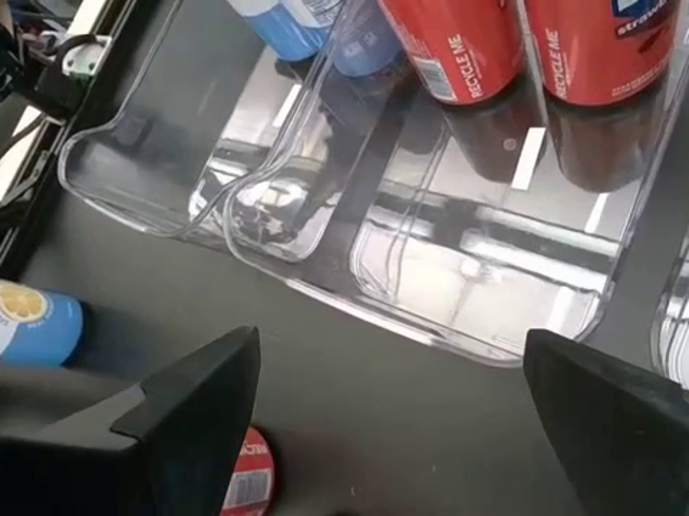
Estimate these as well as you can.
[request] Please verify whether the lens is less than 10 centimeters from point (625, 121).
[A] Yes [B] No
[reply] [B] No
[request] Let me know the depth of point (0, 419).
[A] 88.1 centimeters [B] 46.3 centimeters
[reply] [B] 46.3 centimeters
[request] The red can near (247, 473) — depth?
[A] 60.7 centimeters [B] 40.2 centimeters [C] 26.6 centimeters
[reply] [C] 26.6 centimeters
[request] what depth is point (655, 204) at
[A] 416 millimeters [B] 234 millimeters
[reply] [B] 234 millimeters
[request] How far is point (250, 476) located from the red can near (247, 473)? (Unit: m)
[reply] 0.003 meters
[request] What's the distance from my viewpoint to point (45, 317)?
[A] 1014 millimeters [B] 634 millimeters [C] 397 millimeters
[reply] [C] 397 millimeters
